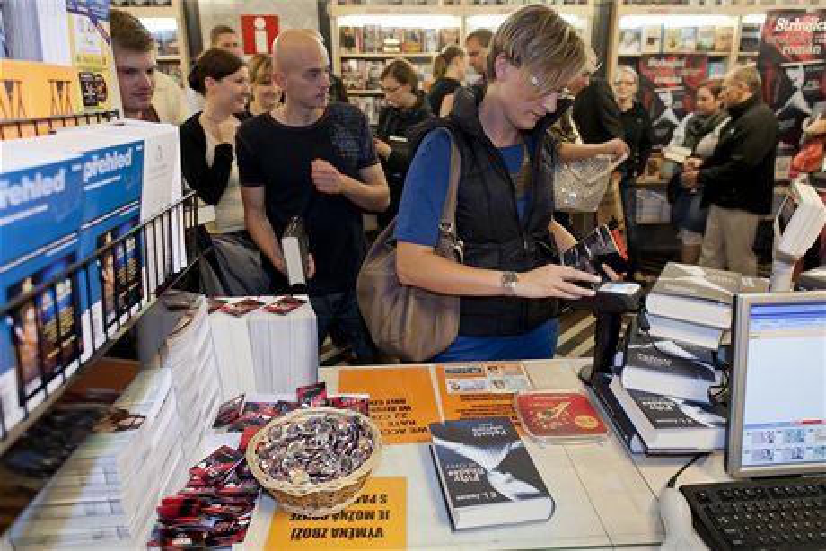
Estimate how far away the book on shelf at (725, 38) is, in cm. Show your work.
Edge pixels: (724, 26), (724, 52)
Actual size ≈ 22.9 cm
Size in pixels = 52 − 26 = 26 px
Focal length ≈ 620 px
Distance from the camera = focal length × actual size / size in pixels = 620 × 22.9 / 26 = 546.1 cm
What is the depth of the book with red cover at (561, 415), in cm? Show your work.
Edge pixels: (517, 416), (602, 416)
Actual size ≈ 18.0 cm
Size in pixels = 602 − 517 = 85 px
Distance from the camera = focal length × actual size / size in pixels = 620 × 18.0 / 85 = 131.3 cm
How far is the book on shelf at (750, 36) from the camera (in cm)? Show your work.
Edge pixels: (750, 23), (750, 52)
Actual size ≈ 25.8 cm
Size in pixels = 52 − 23 = 29 px
Distance from the camera = focal length × actual size / size in pixels = 620 × 25.8 / 29 = 551.6 cm
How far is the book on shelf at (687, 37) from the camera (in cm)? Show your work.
Edge pixels: (687, 27), (687, 51)
Actual size ≈ 21.3 cm
Size in pixels = 51 − 27 = 24 px
Distance from the camera = focal length × actual size / size in pixels = 620 × 21.3 / 24 = 550.2 cm
